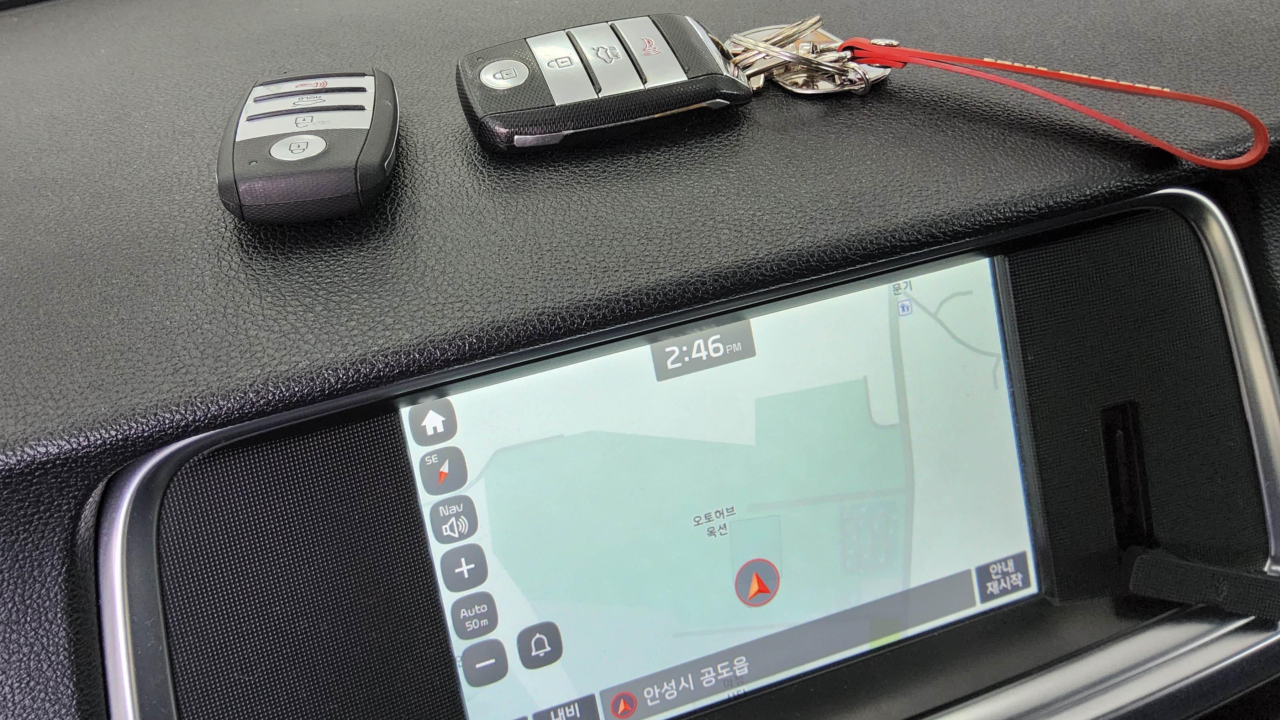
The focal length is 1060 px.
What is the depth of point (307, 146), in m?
0.271
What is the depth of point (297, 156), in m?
0.271
